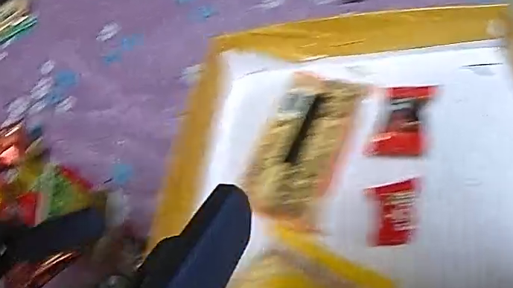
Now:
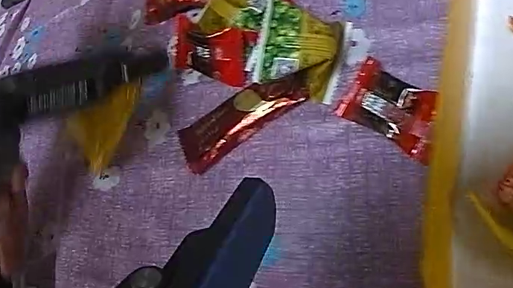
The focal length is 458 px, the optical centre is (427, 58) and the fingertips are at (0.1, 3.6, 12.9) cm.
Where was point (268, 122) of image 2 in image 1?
[57, 271]
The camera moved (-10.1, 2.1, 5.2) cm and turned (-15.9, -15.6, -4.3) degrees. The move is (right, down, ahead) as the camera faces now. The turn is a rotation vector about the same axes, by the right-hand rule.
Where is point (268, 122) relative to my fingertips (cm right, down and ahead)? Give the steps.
Match in image 1: (57, 271)
Lens distortion: too large to triangulate
Depth by eye ≈ 25.5 cm
Right of the camera ≈ -9.3 cm
Down from the camera ≈ 3.7 cm
From the fingertips = (right, down, depth) - fingertips = (-9.3, 3.7, 25.5) - (0.1, 3.6, 12.9) = (-9.4, 0.1, 12.6) cm
Between the fingers? no
